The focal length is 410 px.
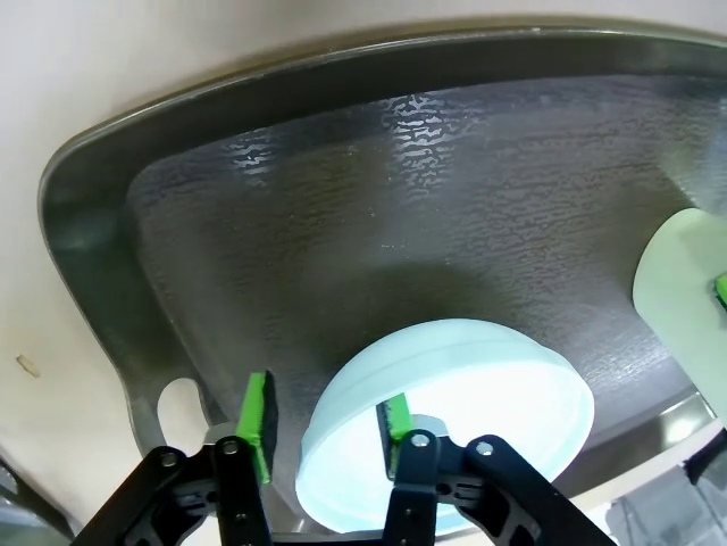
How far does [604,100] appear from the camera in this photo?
126 mm

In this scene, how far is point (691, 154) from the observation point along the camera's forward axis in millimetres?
141

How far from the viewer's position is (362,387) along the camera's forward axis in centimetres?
12.9

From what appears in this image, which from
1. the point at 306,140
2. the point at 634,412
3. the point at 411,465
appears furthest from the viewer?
the point at 634,412

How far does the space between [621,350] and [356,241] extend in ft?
0.550

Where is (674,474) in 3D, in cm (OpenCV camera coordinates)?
(262.9, 163.9, 246.1)

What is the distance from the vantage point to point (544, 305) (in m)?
0.171

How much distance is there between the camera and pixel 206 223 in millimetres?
134

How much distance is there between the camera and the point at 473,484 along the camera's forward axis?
96mm

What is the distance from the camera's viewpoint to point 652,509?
7.971 ft

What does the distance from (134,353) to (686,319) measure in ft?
0.737

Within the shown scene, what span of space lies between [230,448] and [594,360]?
0.623ft

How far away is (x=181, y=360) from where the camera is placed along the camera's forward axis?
158 mm

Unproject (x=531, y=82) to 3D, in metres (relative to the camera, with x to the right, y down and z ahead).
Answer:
(0.058, -0.067, 0.122)

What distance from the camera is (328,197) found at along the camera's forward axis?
0.135 meters

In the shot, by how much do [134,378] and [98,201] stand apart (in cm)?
6.7

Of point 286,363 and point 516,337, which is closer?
point 516,337

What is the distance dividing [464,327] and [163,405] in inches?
5.73

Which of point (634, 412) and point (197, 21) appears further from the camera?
point (634, 412)

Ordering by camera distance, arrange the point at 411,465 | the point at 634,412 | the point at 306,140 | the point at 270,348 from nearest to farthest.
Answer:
1. the point at 411,465
2. the point at 306,140
3. the point at 270,348
4. the point at 634,412

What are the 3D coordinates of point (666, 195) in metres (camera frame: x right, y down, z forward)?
(0.140, -0.039, 0.150)

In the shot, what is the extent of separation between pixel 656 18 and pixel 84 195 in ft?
0.726
